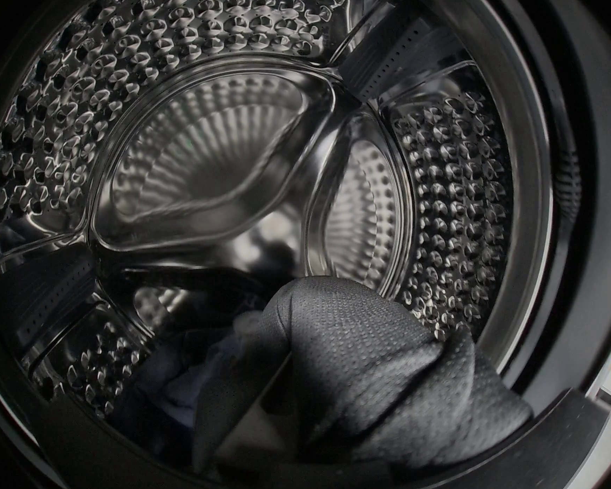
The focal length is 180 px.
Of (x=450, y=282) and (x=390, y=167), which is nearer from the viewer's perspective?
(x=450, y=282)

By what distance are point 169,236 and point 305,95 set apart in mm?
247

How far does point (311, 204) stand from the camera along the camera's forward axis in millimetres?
208

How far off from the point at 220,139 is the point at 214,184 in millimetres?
57

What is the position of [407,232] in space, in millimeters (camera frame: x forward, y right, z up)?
(301, 183, 23)

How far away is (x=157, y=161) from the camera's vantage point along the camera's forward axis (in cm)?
17.2

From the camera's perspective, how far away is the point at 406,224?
0.982 ft

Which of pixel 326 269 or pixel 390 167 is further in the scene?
pixel 390 167

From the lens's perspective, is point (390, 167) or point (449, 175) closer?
point (449, 175)

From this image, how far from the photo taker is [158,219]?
0.179 m

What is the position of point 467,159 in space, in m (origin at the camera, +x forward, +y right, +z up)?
(0.161, 0.195, 0.106)

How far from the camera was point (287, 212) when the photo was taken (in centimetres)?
20.5

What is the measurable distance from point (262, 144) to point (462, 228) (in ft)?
0.933

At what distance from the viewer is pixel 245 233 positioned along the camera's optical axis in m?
0.202

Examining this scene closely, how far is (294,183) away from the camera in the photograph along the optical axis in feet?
0.656

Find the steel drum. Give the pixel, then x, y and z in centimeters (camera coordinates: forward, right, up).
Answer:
(211,158), at (18.5, -10.8, 9.9)

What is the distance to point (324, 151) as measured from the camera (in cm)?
21.3

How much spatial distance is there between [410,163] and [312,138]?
165 mm
